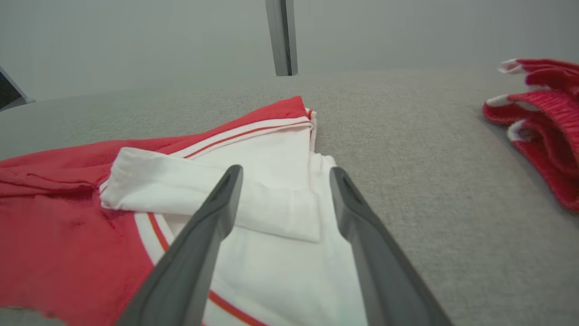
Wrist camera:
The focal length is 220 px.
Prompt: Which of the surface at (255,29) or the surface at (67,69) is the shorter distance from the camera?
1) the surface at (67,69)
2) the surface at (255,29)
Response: 2

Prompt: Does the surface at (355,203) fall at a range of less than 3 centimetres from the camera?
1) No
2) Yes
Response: 1

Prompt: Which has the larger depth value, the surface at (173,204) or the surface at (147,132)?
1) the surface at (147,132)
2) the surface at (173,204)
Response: 1

